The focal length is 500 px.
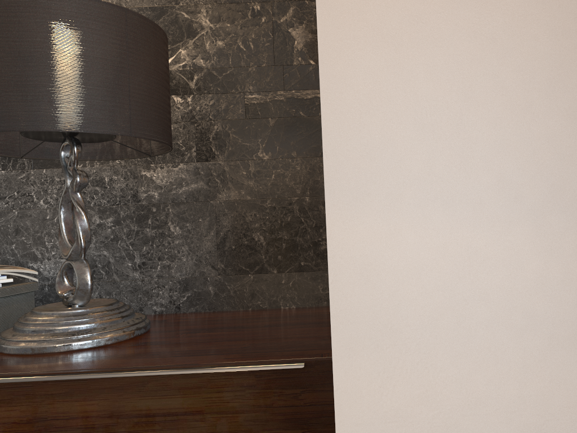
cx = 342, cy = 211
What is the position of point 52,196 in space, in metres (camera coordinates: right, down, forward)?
(-1.08, -0.06, 1.84)

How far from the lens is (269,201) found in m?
1.85

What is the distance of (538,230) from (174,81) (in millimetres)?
1459

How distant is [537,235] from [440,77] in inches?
13.5

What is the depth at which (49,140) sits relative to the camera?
1.56 metres

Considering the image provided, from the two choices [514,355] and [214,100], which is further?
[214,100]

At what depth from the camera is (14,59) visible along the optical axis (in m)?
1.23

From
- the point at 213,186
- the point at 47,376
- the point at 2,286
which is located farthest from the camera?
the point at 213,186

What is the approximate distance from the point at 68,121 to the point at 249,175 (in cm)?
69

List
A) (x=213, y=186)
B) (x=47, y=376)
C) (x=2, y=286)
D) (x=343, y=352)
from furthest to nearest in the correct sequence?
(x=213, y=186)
(x=2, y=286)
(x=47, y=376)
(x=343, y=352)

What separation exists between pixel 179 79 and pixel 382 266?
132 cm

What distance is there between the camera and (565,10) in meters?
0.94

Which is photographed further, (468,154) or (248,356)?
(248,356)

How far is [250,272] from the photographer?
185 centimetres

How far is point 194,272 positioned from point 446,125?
4.11ft

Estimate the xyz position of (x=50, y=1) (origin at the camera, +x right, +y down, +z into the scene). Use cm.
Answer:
(-74, -53, 125)

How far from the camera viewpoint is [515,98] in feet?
3.03

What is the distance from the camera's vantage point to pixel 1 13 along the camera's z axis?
1231 mm

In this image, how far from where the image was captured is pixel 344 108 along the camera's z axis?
0.89 meters

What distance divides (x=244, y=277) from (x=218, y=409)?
0.74m

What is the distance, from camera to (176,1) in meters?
1.86

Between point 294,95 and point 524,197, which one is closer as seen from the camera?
point 524,197

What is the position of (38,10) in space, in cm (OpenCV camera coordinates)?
(-76, -50, 124)
